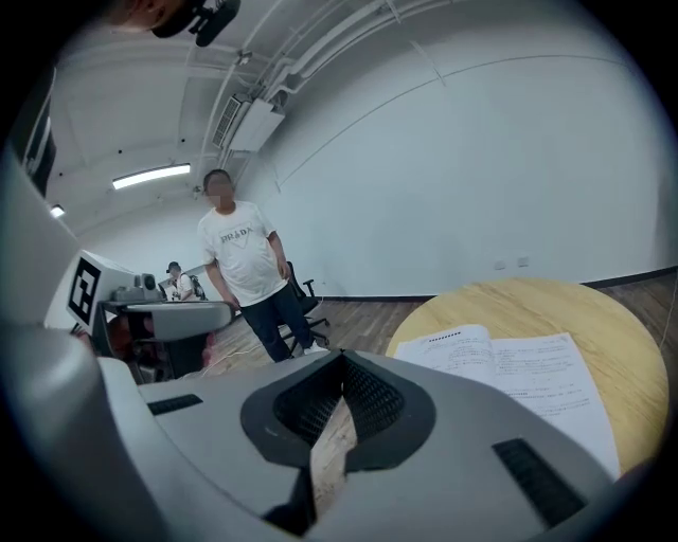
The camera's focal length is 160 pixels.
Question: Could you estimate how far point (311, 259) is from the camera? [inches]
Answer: 100.7 in

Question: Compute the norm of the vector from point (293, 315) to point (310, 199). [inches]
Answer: 63.8 in

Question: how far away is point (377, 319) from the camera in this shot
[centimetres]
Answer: 172.7 cm

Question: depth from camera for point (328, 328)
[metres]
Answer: 1.861 m

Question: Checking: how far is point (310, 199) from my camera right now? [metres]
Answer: 2.103 m

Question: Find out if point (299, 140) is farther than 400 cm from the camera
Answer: nope

